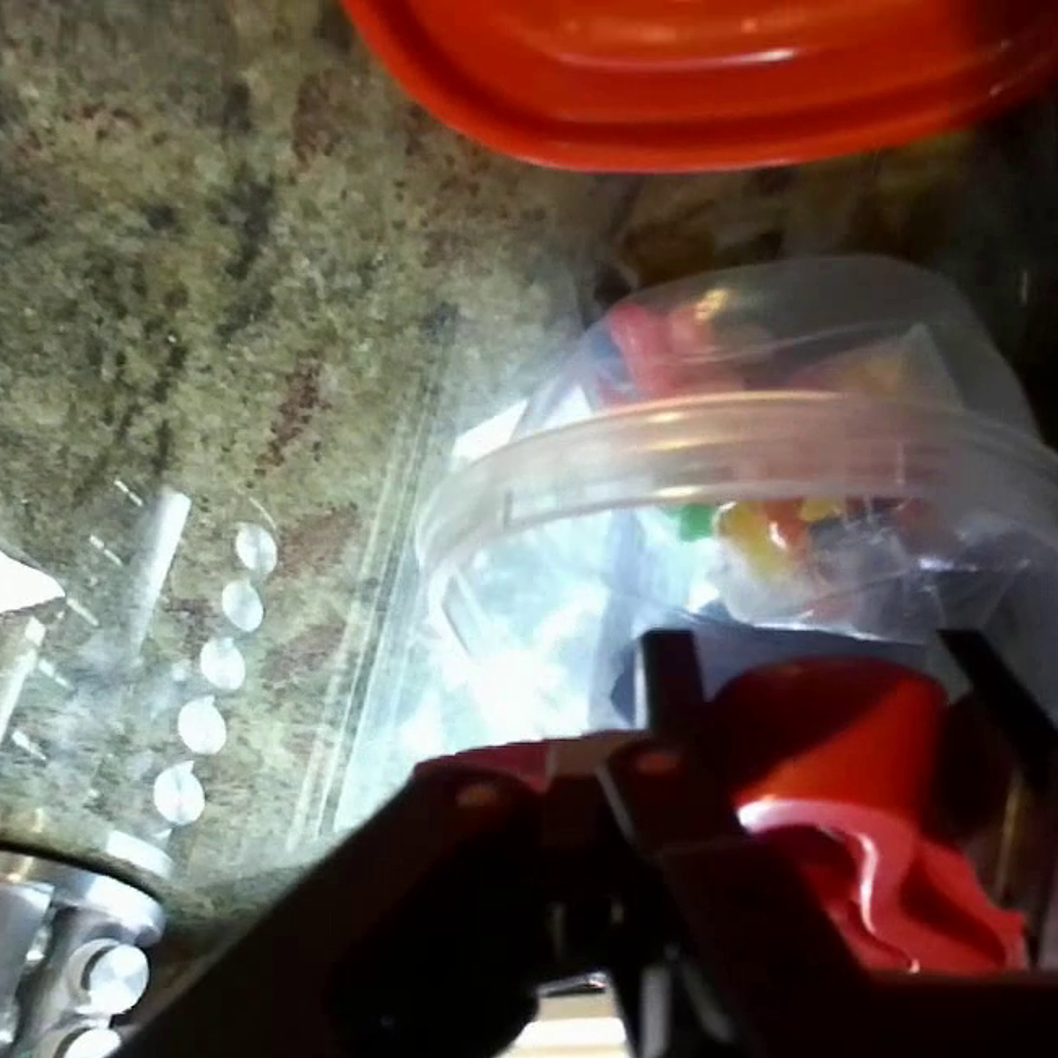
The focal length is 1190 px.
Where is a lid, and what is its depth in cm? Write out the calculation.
Location: (581, 83)
Edges: (403, 86), (1045, 86)
Size in pixels = 1045 - 403 = 642 px
Physical size: about 12.8 cm
Depth = focal length * physical size / size in pixels = 1190 * 12.8 / 642 = 23.7 cm
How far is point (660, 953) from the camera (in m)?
0.101
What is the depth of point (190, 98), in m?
0.279
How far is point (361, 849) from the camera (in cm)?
11.0
